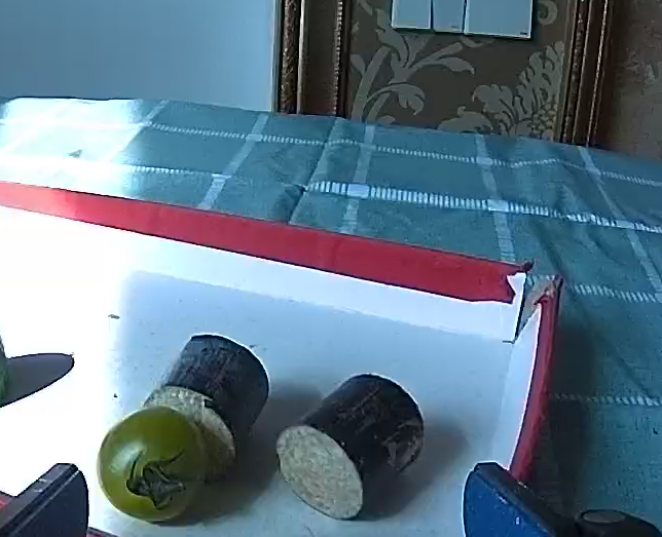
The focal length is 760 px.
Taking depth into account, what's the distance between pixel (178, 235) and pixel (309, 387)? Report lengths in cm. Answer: 11.0 centimetres
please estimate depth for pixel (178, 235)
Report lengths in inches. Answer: 14.0 inches
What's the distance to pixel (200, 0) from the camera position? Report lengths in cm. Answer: 84.5 centimetres
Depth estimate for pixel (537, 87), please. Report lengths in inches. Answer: 35.7 inches
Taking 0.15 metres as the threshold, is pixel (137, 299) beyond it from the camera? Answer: yep
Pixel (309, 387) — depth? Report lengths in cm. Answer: 29.0 centimetres
